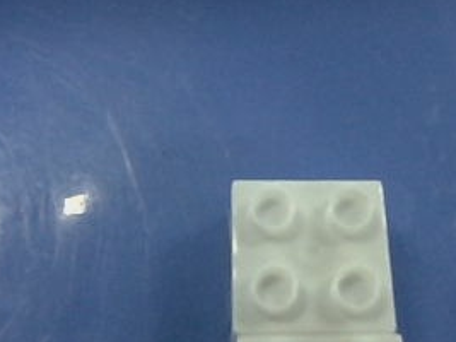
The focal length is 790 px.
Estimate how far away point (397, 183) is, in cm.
19.0
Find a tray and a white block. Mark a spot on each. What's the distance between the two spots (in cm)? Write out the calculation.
Tray: pixel (36, 0), depth ≈ 20.6 cm
White block: pixel (309, 240), depth ≈ 16.2 cm
Difference across the image ≈ 8.8 cm
Depth difference = 20.6 - 16.2 = 4.4 cm
Total distance = √(difference across the image² + depth difference²) = √(8.8² + 4.4²) = 9.8 cm
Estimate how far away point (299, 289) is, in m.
0.157
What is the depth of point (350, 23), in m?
0.210
